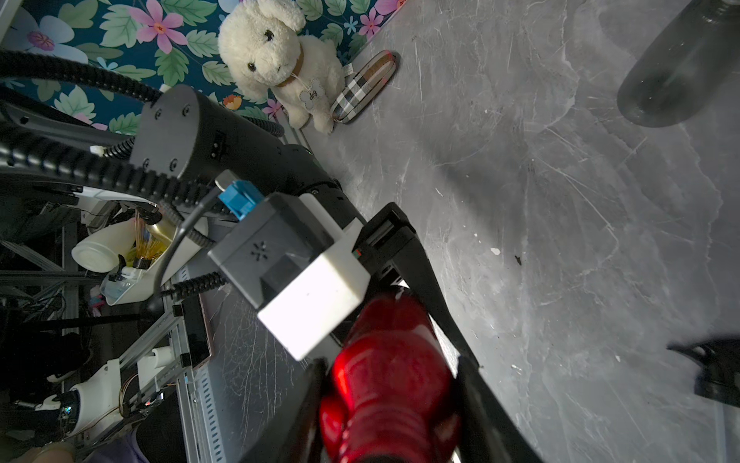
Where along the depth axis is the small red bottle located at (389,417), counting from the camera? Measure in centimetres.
6.4
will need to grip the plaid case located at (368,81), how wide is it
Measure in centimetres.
5.4
